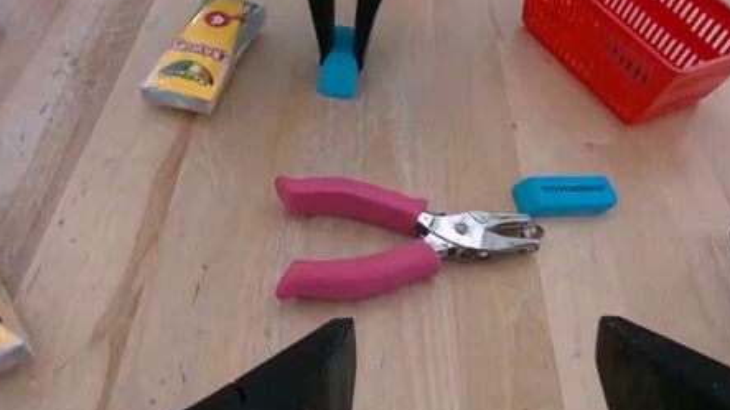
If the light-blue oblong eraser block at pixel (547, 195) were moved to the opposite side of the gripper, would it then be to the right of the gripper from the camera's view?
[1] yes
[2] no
[2] no
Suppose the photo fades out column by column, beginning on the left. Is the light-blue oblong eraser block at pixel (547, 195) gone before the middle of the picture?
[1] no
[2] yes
[1] no
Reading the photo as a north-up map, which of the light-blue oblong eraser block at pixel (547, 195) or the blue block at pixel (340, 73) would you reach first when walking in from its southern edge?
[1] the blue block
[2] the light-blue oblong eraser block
[2] the light-blue oblong eraser block
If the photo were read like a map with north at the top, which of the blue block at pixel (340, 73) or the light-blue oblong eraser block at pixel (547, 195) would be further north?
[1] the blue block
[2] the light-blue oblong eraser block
[1] the blue block
